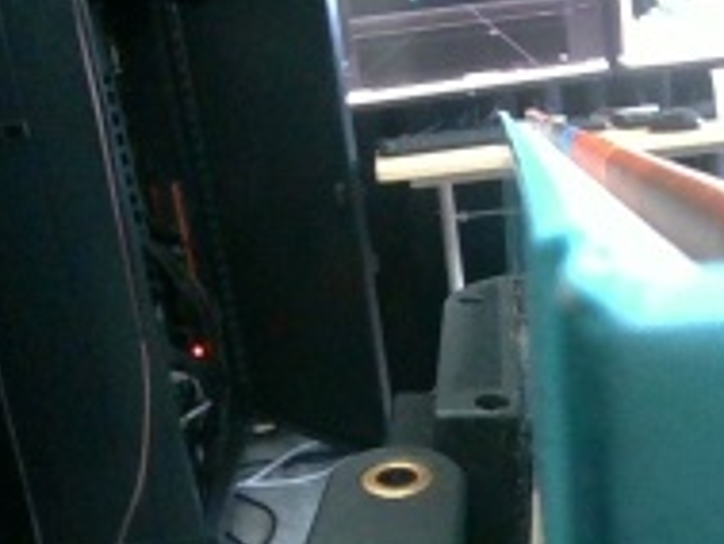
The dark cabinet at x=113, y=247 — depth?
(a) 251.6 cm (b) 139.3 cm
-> (b)
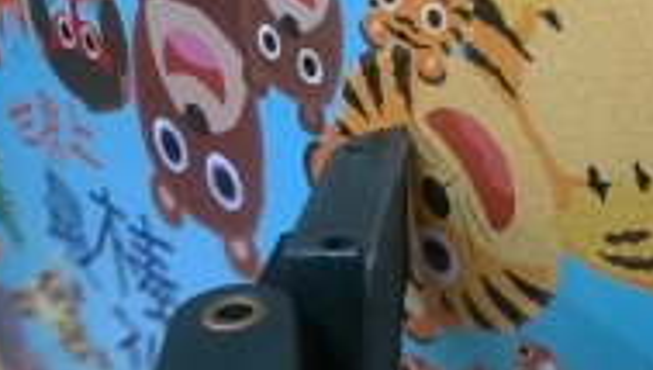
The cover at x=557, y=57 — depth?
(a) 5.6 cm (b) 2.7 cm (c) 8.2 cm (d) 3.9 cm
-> (c)
